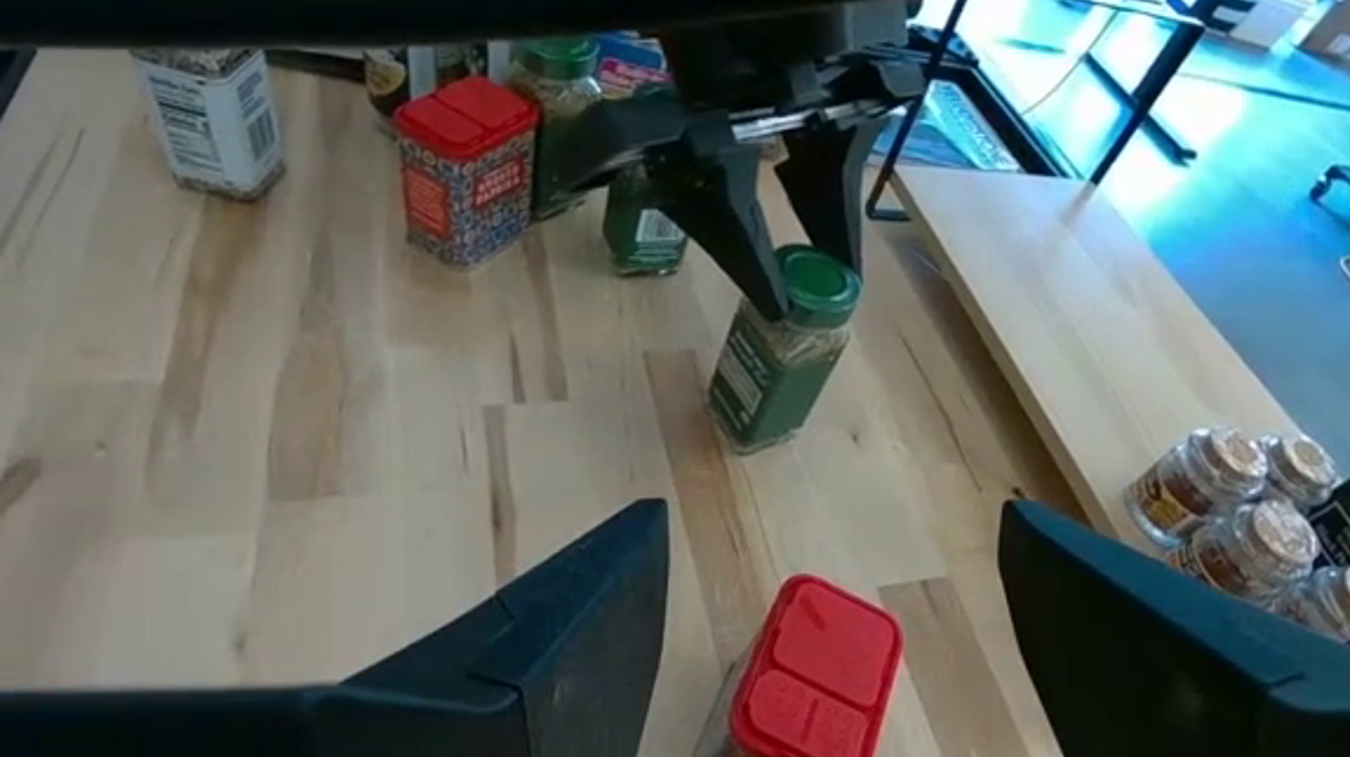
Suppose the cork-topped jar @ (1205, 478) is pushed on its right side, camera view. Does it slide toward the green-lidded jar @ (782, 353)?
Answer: Yes.
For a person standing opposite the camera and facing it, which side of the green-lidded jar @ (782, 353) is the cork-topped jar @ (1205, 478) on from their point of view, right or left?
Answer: Left.
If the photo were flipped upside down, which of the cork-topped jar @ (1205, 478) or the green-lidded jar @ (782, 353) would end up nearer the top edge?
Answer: The cork-topped jar.
